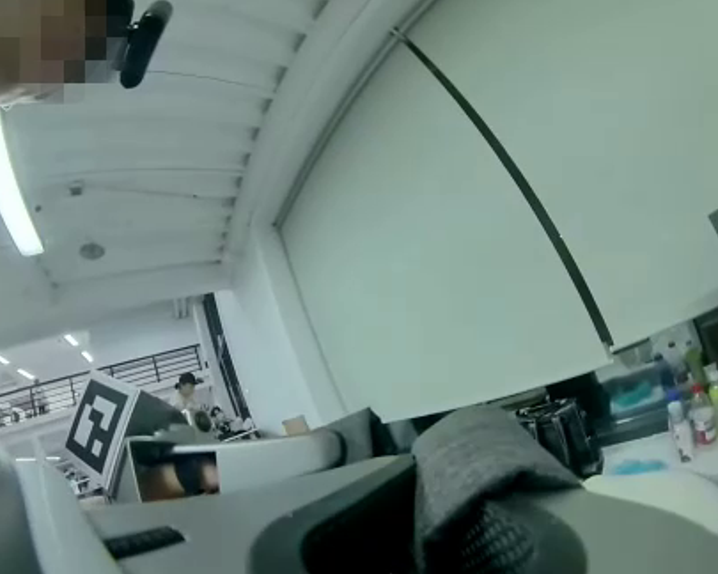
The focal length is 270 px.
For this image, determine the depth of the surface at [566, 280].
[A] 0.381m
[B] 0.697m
B
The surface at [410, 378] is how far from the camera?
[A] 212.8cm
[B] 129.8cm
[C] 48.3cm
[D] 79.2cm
B
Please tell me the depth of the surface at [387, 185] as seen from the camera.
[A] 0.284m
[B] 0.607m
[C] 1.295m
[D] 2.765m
C
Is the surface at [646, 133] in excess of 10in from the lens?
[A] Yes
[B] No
A
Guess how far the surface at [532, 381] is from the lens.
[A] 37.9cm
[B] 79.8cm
B
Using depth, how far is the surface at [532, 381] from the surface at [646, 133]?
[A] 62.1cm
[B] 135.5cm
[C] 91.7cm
C
